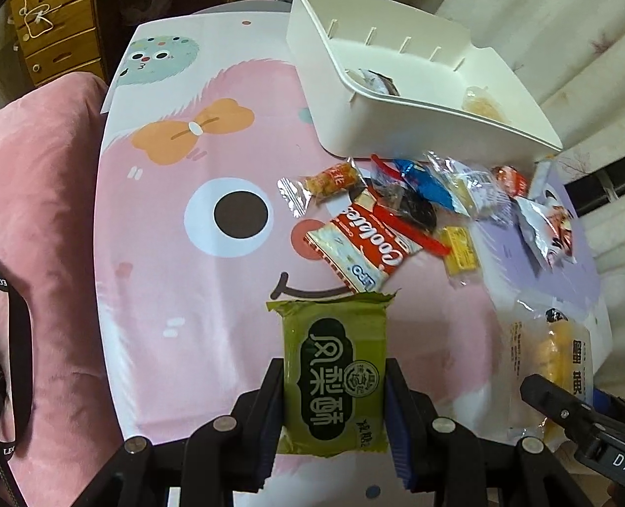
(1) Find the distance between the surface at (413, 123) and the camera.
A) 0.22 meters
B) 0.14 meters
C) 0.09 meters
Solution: A)
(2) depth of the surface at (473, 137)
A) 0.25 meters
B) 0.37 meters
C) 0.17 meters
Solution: A)
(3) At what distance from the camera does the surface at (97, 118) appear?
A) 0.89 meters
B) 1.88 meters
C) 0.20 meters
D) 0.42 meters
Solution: D)
